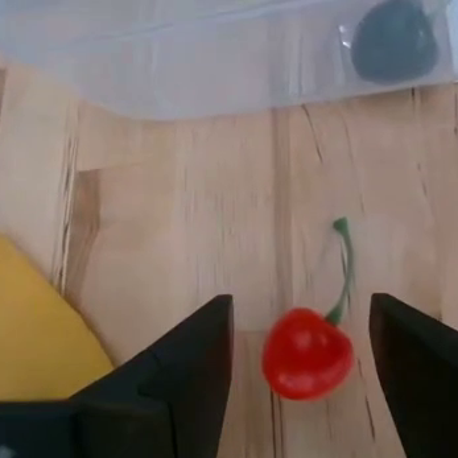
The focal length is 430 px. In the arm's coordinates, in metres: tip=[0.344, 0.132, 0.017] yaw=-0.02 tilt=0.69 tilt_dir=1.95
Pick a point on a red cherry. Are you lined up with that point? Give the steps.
Red cherry: pixel (308, 353)
Going straight down, the gripper lands at: (314, 316)
Error right in the image ≈ -0.002 m
Error up in the image ≈ -0.010 m
Image right, in the arm's axes = (cos(yaw), sin(yaw)) = (cos(-0.02), sin(-0.02)) = (1.000, -0.020)
Image up, in the arm's axes = (-sin(yaw), cos(yaw)) = (0.020, 1.000)
Move = error right × image right + error up × image up = -0.002 × (1.000, -0.020) + (-0.010) × (0.020, 1.000) = (-0.002, -0.010) m
New position = tip + move = (0.344, 0.132) + (-0.002, -0.010) = (0.342, 0.122) m
Length of the move = √((-0.002)² + (-0.010)²) = 0.010 m
Lined up (within 0.02 m)? 0.010 < 0.02, so yes
